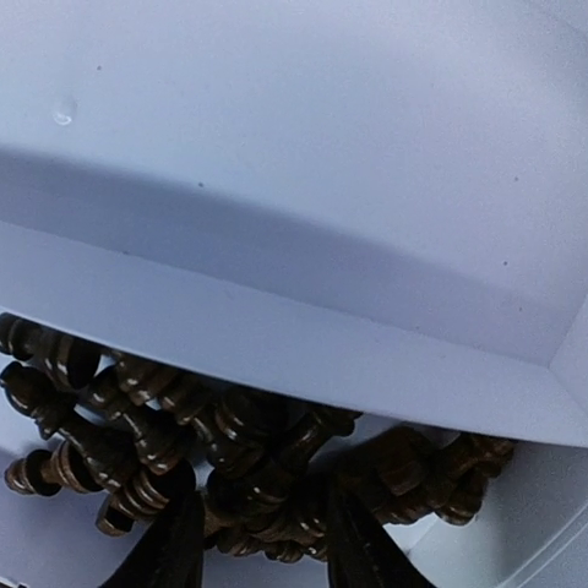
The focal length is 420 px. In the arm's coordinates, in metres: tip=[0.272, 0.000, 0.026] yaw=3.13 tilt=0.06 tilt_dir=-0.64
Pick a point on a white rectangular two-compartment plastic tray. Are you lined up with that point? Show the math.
White rectangular two-compartment plastic tray: at (289, 184)
Where the gripper would land: (265, 505)
Error right in the picture ≈ 0.005 m
Error up in the picture ≈ 0.075 m
Picture right, in the arm's axes = (cos(yaw), sin(yaw)) = (cos(3.13), sin(3.13)) = (-1.000, 0.012)
Picture up, in the arm's axes = (-sin(yaw), cos(yaw)) = (-0.012, -1.000)
Move = error right × picture right + error up × picture up = 0.005 × (-1.000, 0.012) + 0.075 × (-0.012, -1.000) = (-0.006, -0.075) m
New position = tip + move = (0.272, 0.000) + (-0.006, -0.075) = (0.266, -0.075) m
Distance to move = √((-0.006)² + (-0.075)²) = 0.075 m
Lined up (within 0.02 m)? 0.075 ≥ 0.02, so no
